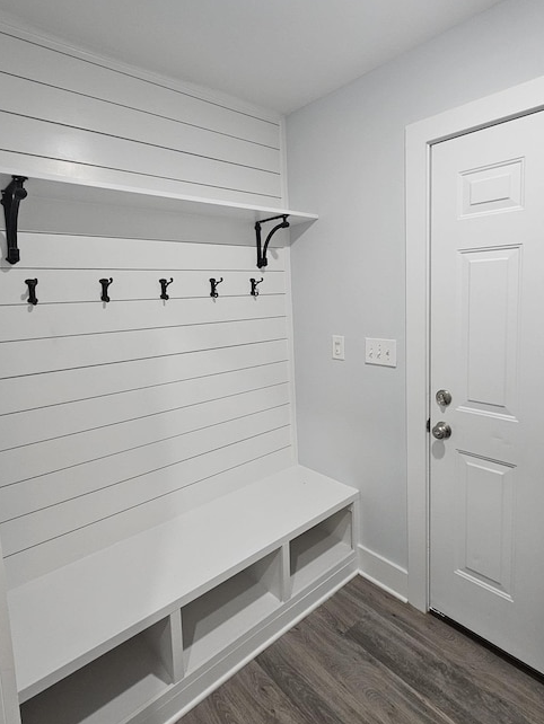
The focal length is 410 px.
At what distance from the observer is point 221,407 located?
2.09 m

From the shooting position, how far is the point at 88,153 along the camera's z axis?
1.54 m

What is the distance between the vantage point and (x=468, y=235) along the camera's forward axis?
153cm

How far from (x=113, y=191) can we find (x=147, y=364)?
0.73 m

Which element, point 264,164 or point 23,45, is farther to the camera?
point 264,164

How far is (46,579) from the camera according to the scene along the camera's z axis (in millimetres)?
1613

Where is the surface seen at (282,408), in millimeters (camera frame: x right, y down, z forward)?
(62, 255, 2370)

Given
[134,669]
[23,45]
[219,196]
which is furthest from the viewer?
[219,196]

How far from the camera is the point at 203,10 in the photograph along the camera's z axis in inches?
50.8

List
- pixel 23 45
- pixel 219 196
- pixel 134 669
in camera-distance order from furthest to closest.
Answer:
pixel 219 196 > pixel 134 669 > pixel 23 45

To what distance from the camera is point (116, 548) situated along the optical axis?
1.77 metres

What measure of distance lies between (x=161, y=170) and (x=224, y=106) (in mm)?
502

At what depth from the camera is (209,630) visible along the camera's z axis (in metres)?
1.73

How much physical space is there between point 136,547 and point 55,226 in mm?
1323

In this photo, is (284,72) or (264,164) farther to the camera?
(264,164)

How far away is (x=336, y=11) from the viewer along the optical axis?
4.36ft

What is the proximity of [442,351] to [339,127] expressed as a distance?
46.0 inches

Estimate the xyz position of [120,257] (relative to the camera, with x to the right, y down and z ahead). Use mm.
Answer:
(-629, -439, 1667)

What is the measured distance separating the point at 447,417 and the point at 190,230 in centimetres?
140

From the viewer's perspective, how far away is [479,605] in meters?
1.75

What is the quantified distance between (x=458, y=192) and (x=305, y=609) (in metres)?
1.90

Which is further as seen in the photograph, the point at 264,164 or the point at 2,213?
the point at 264,164

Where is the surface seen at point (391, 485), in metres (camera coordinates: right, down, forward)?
(0.56, 0.57, 1.99)
